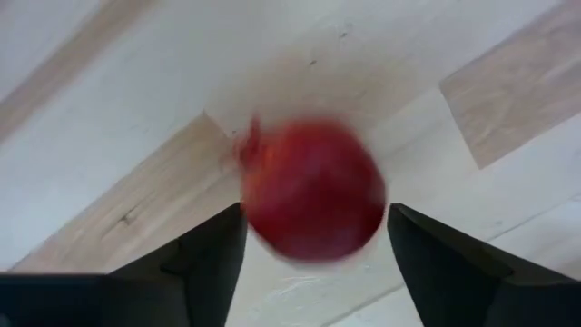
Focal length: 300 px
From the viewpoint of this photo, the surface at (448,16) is 9.4cm away.
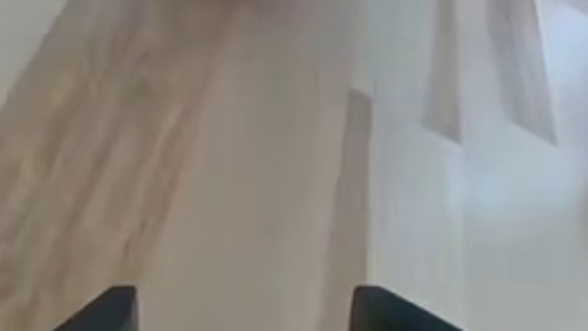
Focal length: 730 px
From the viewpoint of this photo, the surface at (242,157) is 19.8cm away.
